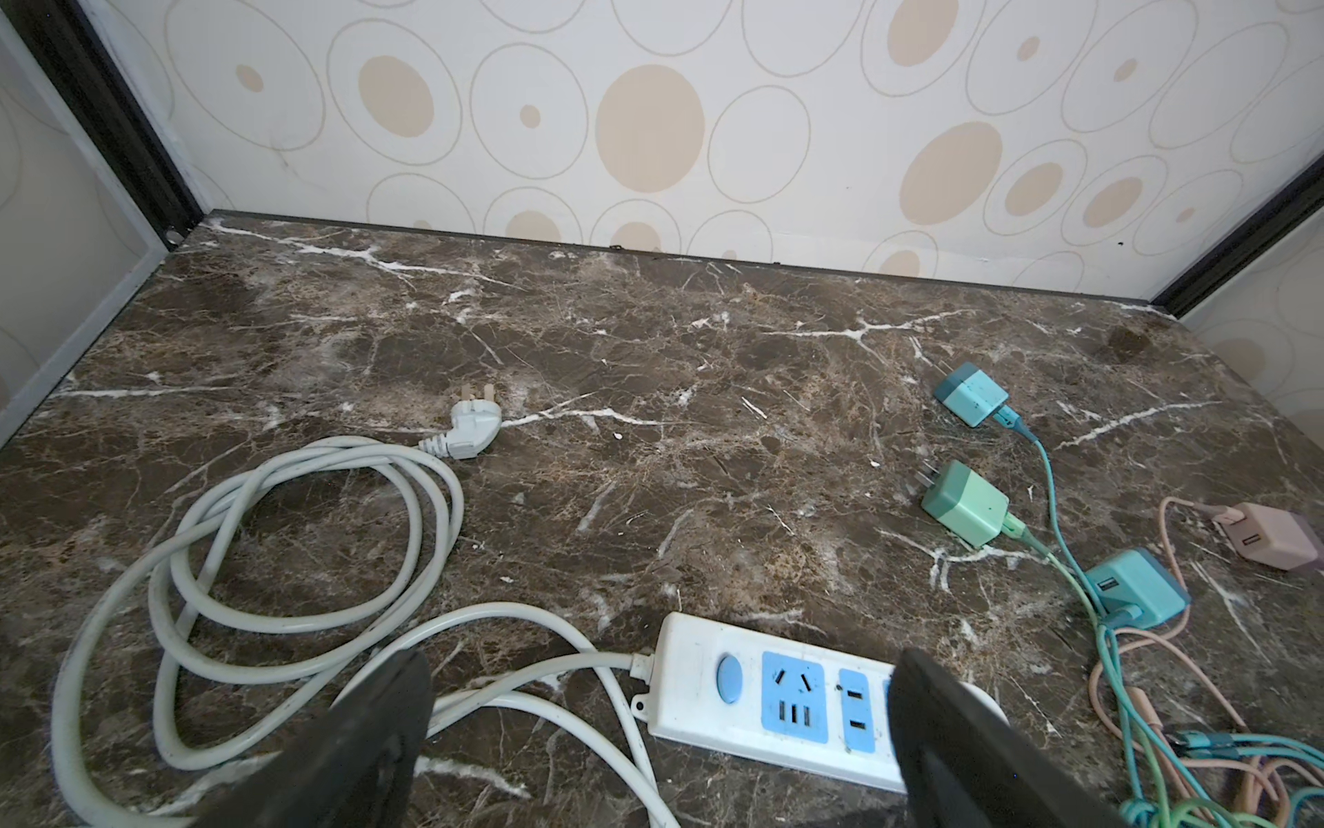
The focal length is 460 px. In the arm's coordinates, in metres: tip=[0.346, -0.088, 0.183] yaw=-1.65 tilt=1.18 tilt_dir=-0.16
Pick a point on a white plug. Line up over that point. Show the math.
White plug: at (476, 415)
Spot straight below the gripper: (588, 775)
Error right in the image: about -0.089 m
Error up in the image: about 0.177 m
Image right, in the arm's axes = (cos(yaw), sin(yaw)) = (cos(-1.65), sin(-1.65)) = (-0.079, -0.997)
Image up, in the arm's axes = (-sin(yaw), cos(yaw)) = (0.997, -0.079)
Move = error right * image right + error up * image up = -0.089 * (-0.079, -0.997) + 0.177 * (0.997, -0.079) = (0.183, 0.075) m
New position = tip + move = (0.346, -0.088) + (0.183, 0.075) = (0.529, -0.013) m
Distance to move = sqrt(0.183^2 + 0.075^2) = 0.198 m
Already lined up (within 0.02 m)? 0.198 >= 0.02, so no
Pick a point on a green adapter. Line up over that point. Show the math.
Green adapter: at (963, 501)
Spot straight below the gripper: (588, 775)
Error right in the image: about 0.252 m
Error up in the image: about 0.145 m
Image right, in the arm's axes = (cos(yaw), sin(yaw)) = (cos(-1.65), sin(-1.65)) = (-0.079, -0.997)
Image up, in the arm's axes = (-sin(yaw), cos(yaw)) = (0.997, -0.079)
Move = error right * image right + error up * image up = 0.252 * (-0.079, -0.997) + 0.145 * (0.997, -0.079) = (0.125, -0.263) m
New position = tip + move = (0.346, -0.088) + (0.125, -0.263) = (0.471, -0.351) m
Distance to move = sqrt(0.125^2 + (-0.263)^2) = 0.291 m
Already lined up (within 0.02 m)? 0.291 >= 0.02, so no
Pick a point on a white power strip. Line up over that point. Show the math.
White power strip: at (760, 697)
Spot straight below the gripper: (588, 775)
Error right in the image: about 0.082 m
Error up in the image: about 0.028 m
Image right, in the arm's axes = (cos(yaw), sin(yaw)) = (cos(-1.65), sin(-1.65)) = (-0.079, -0.997)
Image up, in the arm's axes = (-sin(yaw), cos(yaw)) = (0.997, -0.079)
Move = error right * image right + error up * image up = 0.082 * (-0.079, -0.997) + 0.028 * (0.997, -0.079) = (0.021, -0.084) m
New position = tip + move = (0.346, -0.088) + (0.021, -0.084) = (0.367, -0.172) m
Distance to move = sqrt(0.021^2 + (-0.084)^2) = 0.087 m
Already lined up (within 0.02 m)? 0.087 >= 0.02, so no
